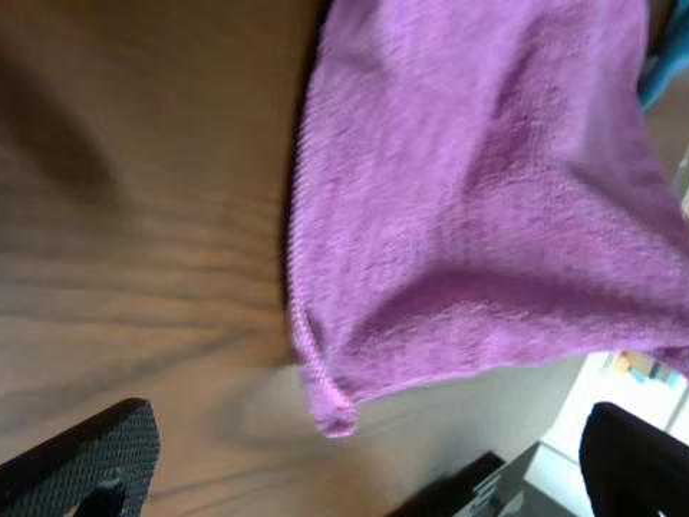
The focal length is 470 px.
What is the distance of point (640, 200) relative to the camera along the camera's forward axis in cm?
26.5

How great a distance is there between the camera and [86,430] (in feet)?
0.256

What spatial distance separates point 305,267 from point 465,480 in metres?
0.434

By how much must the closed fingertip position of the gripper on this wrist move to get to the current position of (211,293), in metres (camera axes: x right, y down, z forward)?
(-0.050, -0.022, 0.073)

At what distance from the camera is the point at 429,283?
231 mm

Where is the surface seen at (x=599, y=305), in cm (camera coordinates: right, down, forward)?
(12.8, 2.3, 22.8)

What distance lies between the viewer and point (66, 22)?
0.351 ft

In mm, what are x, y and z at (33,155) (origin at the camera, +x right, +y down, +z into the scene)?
(-74, -24, 113)

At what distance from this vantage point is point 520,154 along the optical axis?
0.229 m

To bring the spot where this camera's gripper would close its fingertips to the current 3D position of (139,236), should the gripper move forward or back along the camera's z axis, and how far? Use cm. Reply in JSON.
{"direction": "forward", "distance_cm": 4.5}

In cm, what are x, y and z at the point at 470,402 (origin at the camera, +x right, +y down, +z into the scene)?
(12.0, 13.7, 43.8)

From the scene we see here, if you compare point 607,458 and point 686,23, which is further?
point 686,23

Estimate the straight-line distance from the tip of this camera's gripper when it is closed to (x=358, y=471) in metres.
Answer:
0.251

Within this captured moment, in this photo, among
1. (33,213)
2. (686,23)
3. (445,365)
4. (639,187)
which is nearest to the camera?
(33,213)

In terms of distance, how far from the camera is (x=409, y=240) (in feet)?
0.736

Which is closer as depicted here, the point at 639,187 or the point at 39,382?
the point at 39,382

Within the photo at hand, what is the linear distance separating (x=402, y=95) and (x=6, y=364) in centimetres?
16.2

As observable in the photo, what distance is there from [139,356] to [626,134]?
1.022ft

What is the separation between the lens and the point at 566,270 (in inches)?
9.18

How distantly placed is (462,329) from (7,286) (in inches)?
7.02

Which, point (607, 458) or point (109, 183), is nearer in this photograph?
point (607, 458)

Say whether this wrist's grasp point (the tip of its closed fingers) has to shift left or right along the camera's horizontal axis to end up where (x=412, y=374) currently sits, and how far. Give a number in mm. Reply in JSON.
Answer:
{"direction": "right", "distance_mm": 31}

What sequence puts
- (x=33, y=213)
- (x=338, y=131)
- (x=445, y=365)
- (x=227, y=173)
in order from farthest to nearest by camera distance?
1. (x=445, y=365)
2. (x=338, y=131)
3. (x=227, y=173)
4. (x=33, y=213)

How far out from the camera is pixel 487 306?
224 millimetres

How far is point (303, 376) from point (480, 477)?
395 millimetres

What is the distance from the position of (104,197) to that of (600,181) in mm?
241

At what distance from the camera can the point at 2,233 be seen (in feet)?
0.376
